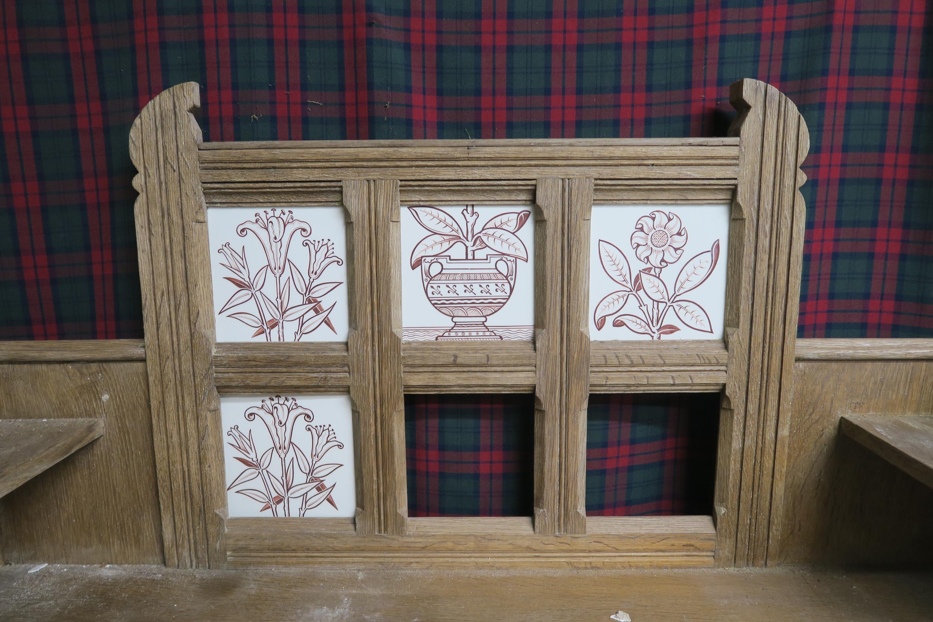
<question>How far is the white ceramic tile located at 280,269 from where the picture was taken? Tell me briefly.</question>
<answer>It's 72.4 cm away.</answer>
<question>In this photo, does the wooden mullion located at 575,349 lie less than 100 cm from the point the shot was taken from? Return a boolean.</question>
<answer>true</answer>
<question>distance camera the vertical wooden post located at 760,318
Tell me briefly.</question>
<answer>Its depth is about 70.6 cm.</answer>
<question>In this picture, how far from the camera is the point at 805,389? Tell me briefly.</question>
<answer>About 72.9 cm.</answer>
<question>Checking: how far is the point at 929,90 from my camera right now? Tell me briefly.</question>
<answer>About 71.6 cm.</answer>
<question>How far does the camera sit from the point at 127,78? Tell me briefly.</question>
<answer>Its depth is about 72.9 cm.</answer>
